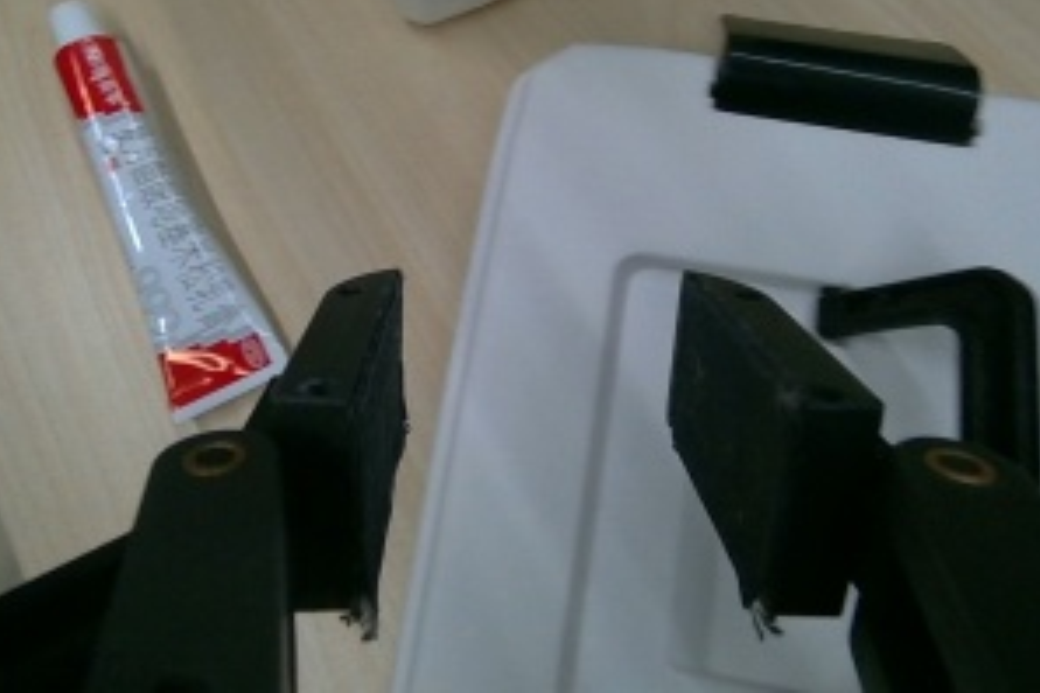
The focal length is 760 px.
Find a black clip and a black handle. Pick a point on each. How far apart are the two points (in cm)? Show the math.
Black clip: at (845, 78), depth ≈ 19.8 cm
Black handle: at (950, 316), depth ≈ 14.8 cm
Gap in the image plane ≈ 6.0 cm
Depth gap = 19.8 − 14.8 = 5.0 cm
Distance = √(gap in the image plane² + depth gap²) = √(6.0² + 5.0²) = 7.8 cm
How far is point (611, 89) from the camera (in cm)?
20.8
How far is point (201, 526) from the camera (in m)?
0.062
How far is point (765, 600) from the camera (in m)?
0.077
